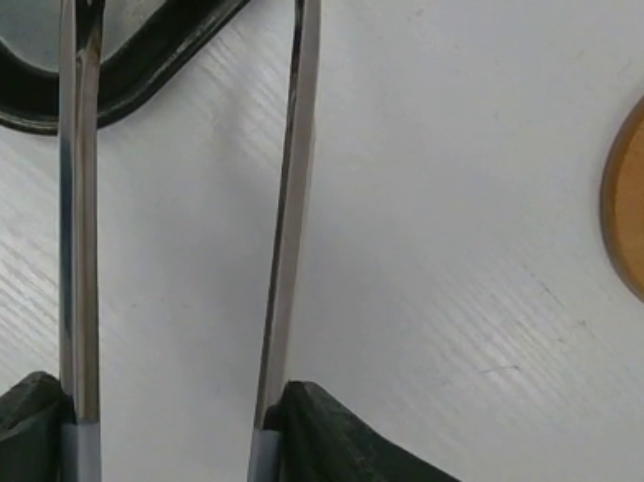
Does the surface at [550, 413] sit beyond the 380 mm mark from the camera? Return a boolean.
false

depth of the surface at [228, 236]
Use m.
0.221 m

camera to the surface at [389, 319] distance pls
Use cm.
23.7 cm

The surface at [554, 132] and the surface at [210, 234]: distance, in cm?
10.9 cm

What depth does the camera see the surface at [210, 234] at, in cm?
22.0 cm

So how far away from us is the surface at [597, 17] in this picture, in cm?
23.1 cm

